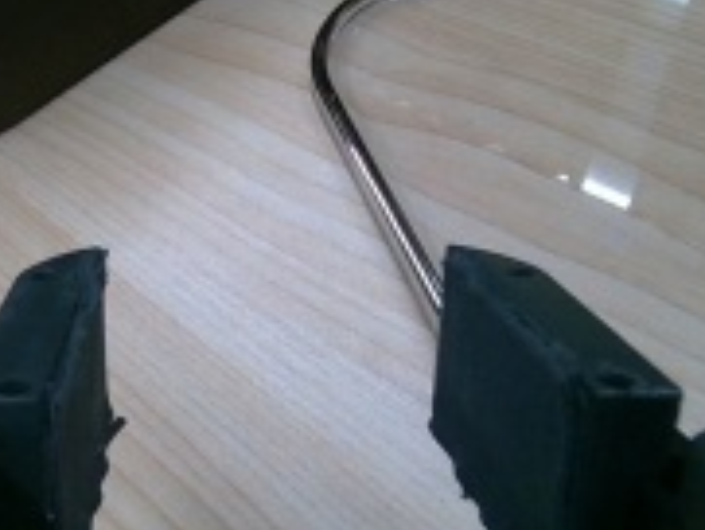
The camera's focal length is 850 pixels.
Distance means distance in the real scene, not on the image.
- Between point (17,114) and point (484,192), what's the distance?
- 11.6 cm
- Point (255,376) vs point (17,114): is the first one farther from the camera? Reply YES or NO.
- NO
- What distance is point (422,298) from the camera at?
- 17.4 cm
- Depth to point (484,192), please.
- 19.1 cm
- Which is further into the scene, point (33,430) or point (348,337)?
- point (348,337)
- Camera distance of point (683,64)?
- 21.6 cm
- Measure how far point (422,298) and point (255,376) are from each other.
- 3.7 cm
